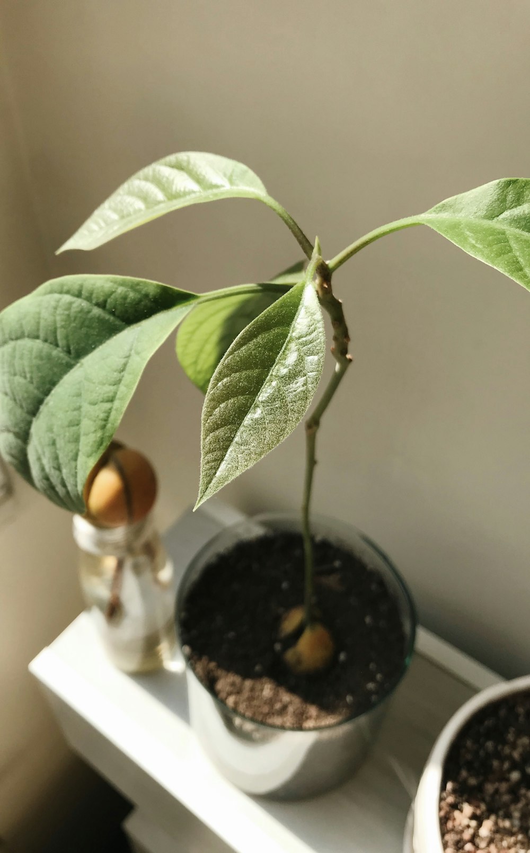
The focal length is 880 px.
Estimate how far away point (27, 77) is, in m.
0.489
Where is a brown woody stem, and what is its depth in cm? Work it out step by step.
Pixel: (316, 419)
Edges: (306, 620), (316, 245)
Size in pixels = √((316 − 306)² + (620 − 245)²) = 375 px
Physical size ≈ 14.8 cm
Distance = focal length × physical size / size in pixels = 880 × 14.8 / 375 = 34.7 cm
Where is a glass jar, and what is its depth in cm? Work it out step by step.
Pixel: (128, 592)
Edges: (111, 529), (152, 669)
Size in pixels = √((152 − 111)² + (669 − 529)²) = 146 px
Physical size ≈ 8.8 cm
Distance = focal length × physical size / size in pixels = 880 × 8.8 / 146 = 53.0 cm
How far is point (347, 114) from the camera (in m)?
0.400
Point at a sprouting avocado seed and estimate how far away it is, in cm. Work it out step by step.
Pixel: (121, 489)
Edges: (103, 526), (139, 453)
Size in pixels = √((139 − 103)² + (526 − 453)²) = 81 px
Physical size ≈ 4.4 cm
Distance = focal length × physical size / size in pixels = 880 × 4.4 / 81 = 47.8 cm
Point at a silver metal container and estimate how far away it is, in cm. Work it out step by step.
Pixel: (276, 745)
Edges: (274, 798), (315, 517)
Size in pixels = √((315 − 274)² + (798 − 517)²) = 284 px
Physical size ≈ 15.1 cm
Distance = focal length × physical size / size in pixels = 880 × 15.1 / 284 = 46.8 cm
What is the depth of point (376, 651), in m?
0.474
